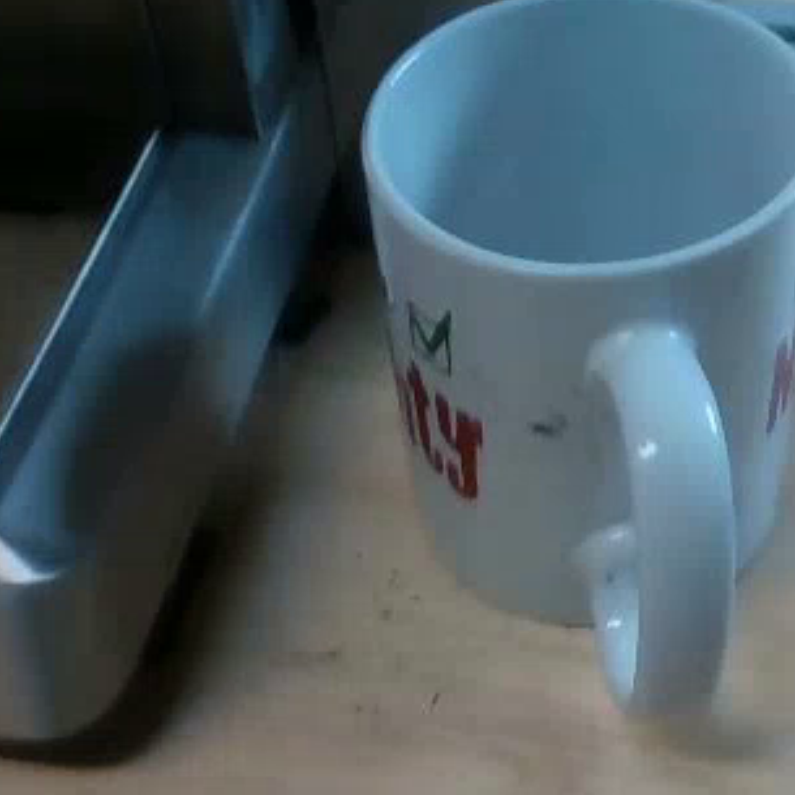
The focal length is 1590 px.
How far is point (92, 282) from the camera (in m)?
0.322
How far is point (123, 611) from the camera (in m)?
0.299
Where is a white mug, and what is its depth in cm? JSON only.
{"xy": [579, 329], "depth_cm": 26.5}
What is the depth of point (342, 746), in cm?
31.7
